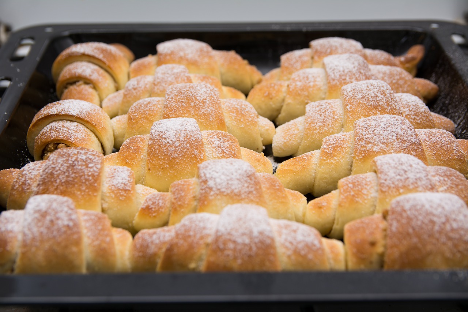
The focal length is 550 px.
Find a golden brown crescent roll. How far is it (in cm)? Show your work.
Pixel: (236, 245)
Opposite edges: (133, 243), (342, 245)
Size in pixels = sqrt((342 - 133)^2 + (245 - 243)^2) = 209 px
True size: about 12.3 cm
Depth = focal length * true size / size in pixels = 550 * 12.3 / 209 = 32.4 cm
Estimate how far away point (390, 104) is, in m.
0.41
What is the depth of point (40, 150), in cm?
40.7
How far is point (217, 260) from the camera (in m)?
0.32
